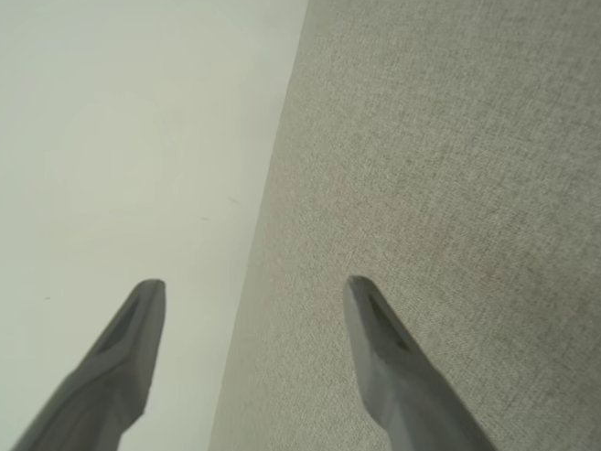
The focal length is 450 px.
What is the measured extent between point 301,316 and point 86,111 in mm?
436

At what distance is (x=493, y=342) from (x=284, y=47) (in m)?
0.515

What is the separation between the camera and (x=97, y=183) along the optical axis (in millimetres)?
601

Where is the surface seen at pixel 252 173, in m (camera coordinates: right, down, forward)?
(-0.068, -0.073, 0.645)

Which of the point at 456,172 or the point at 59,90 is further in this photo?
the point at 59,90

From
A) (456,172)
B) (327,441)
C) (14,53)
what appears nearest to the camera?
(456,172)

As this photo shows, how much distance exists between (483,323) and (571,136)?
64mm

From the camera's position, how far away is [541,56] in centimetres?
15.0

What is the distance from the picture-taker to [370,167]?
23.4 cm

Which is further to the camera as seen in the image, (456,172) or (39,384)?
(39,384)

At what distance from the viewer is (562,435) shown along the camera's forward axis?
0.126 metres

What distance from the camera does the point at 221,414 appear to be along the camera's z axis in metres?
0.463

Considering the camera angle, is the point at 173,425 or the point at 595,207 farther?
the point at 173,425

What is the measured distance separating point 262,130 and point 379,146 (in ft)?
1.358

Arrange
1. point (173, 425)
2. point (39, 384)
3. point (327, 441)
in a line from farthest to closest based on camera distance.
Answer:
point (173, 425) → point (39, 384) → point (327, 441)

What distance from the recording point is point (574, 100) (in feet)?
0.454

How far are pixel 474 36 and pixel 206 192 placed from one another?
0.503 metres

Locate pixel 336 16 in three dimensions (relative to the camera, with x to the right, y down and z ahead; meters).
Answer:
(0.023, -0.135, 0.312)

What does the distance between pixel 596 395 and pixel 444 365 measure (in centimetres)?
5.5

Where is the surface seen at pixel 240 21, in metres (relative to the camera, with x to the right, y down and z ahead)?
(-0.073, -0.244, 0.567)

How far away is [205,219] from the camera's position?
2.151 ft

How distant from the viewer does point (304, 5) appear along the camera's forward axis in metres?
0.567

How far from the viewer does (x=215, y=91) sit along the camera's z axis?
23.25 inches
